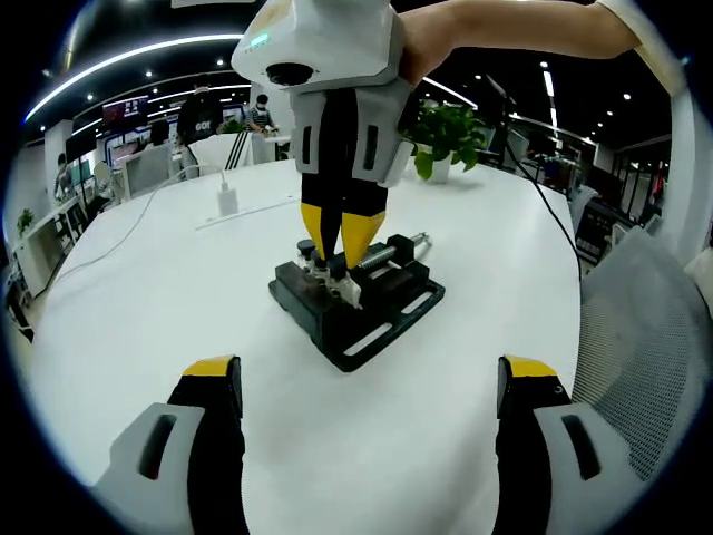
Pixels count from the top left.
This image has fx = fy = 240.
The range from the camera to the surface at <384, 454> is 0.11 metres.
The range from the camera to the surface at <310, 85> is 0.11 metres.
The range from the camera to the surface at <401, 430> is 0.13 metres.
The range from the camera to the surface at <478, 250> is 0.36 metres.
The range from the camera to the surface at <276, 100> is 4.49 metres.
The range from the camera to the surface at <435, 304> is 0.24 metres.
